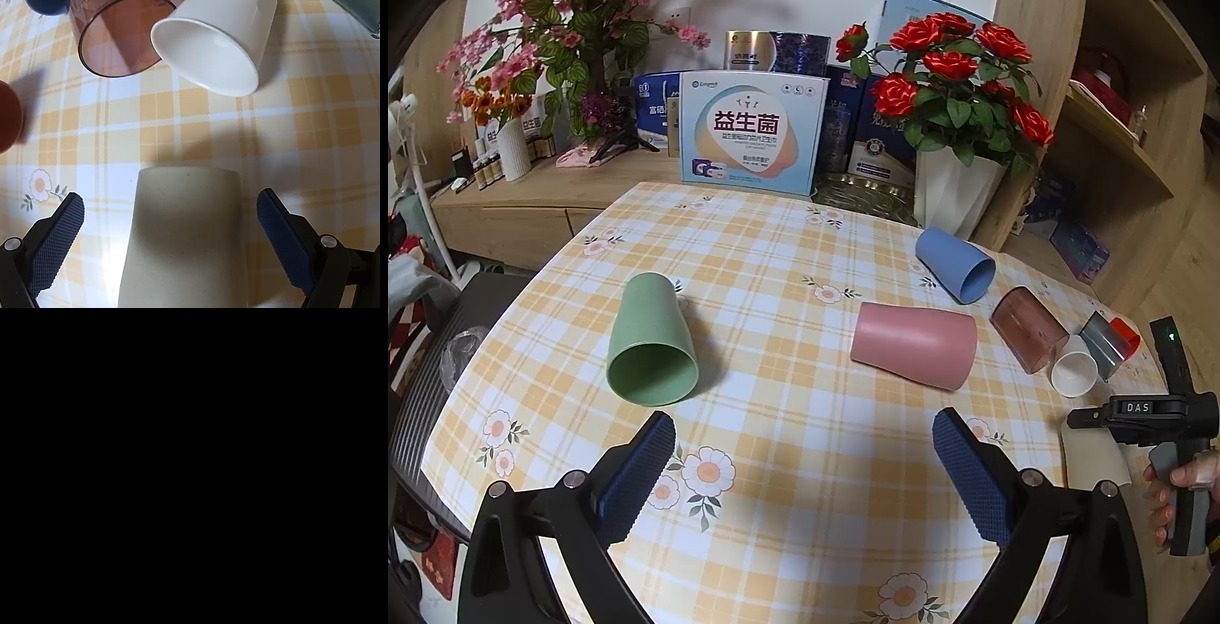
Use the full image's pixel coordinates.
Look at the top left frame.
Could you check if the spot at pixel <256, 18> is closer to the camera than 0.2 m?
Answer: Yes.
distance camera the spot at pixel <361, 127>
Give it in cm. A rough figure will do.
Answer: Approximately 13 cm.
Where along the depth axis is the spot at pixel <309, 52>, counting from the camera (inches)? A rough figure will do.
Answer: 5 in, roughly.
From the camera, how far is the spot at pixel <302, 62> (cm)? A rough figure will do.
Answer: Approximately 14 cm.
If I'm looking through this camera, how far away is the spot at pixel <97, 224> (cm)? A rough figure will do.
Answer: Close to 16 cm.
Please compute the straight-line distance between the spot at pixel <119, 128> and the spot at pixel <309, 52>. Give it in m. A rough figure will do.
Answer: Roughly 0.15 m in a straight line.
